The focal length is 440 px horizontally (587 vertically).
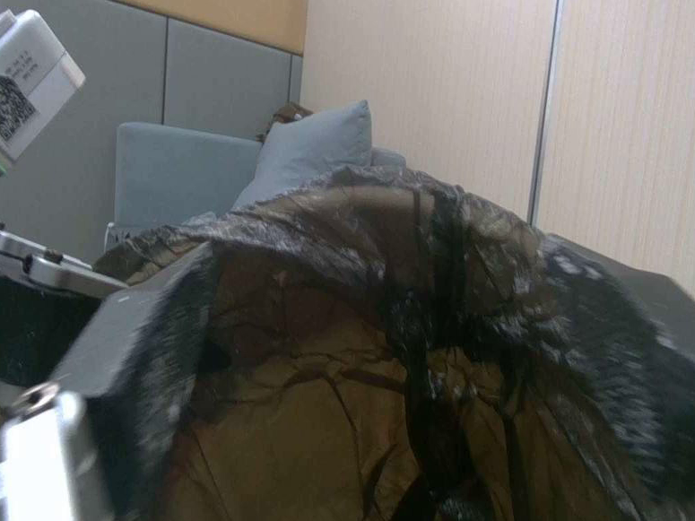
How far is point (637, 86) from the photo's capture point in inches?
29.84

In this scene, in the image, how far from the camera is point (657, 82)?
72.9 cm

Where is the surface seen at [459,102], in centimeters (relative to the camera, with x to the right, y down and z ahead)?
(28.4, -30.1, 110.9)

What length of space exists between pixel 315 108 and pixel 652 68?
1.229 metres

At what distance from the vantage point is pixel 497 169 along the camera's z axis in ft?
3.368

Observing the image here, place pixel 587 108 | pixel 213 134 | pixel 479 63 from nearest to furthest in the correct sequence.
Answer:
pixel 587 108
pixel 479 63
pixel 213 134

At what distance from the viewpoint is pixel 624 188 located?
31.05 inches

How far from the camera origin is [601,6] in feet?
2.612

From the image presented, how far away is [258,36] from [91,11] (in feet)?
1.978

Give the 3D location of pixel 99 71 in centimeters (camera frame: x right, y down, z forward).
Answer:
(-86.0, -49.3, 149.4)

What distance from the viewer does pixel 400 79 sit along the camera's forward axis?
1290 millimetres

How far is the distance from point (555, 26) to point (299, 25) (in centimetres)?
124.0

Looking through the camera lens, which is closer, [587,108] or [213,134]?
[587,108]

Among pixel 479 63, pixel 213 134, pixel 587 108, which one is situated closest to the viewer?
pixel 587 108

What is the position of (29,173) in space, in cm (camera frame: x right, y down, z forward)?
(-104.6, -21.5, 141.3)

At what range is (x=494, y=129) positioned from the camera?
3.360 ft

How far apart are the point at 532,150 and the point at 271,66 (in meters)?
1.232

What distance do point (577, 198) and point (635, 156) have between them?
4.78 inches

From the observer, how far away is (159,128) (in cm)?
153.8

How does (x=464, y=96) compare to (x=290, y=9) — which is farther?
(x=290, y=9)

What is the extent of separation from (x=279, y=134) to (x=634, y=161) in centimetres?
104.9

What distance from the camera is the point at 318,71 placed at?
1.702 m

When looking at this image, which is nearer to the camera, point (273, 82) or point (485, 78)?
point (485, 78)
